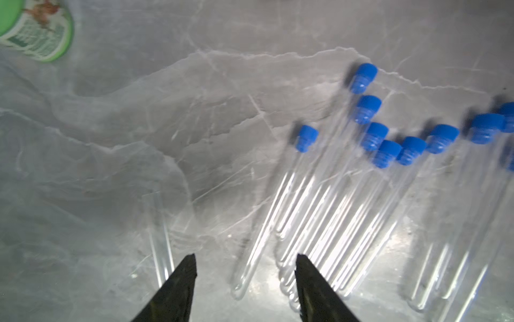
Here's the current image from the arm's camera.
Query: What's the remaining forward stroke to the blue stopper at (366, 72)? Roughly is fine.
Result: About 0.10 m.
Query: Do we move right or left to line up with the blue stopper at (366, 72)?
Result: Right.
